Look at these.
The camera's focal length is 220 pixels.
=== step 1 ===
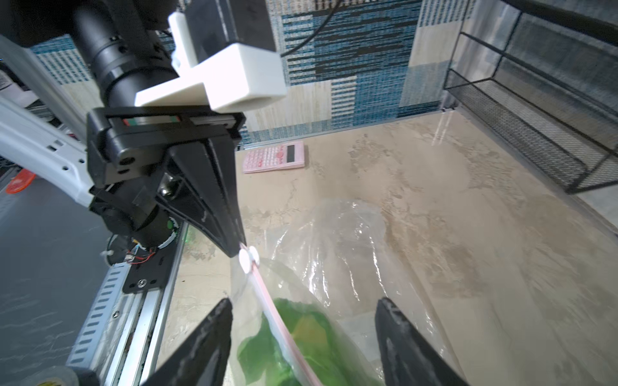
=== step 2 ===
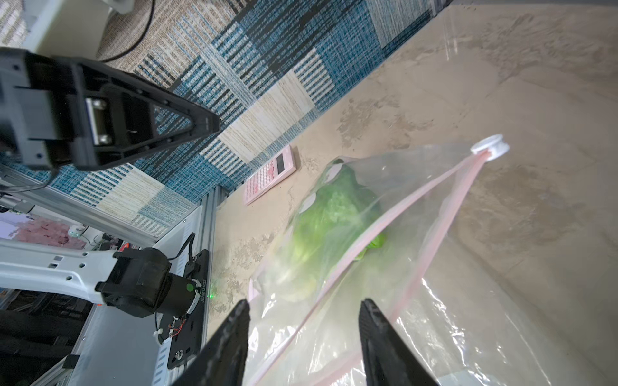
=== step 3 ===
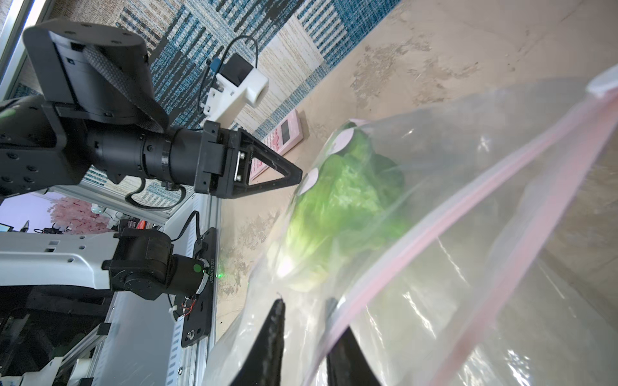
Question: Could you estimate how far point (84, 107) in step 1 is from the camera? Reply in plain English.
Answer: The depth is 543 mm.

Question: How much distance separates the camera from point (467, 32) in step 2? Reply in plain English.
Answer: The camera is 385 mm from point (467, 32) in step 2.

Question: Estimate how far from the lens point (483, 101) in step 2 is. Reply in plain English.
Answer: The camera is 294 mm from point (483, 101) in step 2.

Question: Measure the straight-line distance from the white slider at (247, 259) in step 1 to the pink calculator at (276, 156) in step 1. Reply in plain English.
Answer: Around 403 mm.

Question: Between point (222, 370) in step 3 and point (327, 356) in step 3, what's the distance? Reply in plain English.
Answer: That's roughly 308 mm.

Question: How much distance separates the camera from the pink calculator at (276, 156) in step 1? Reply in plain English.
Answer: Depth: 535 mm.

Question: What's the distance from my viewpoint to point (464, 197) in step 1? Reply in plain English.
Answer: 420 mm.

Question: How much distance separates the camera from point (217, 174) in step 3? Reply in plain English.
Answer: Around 202 mm.

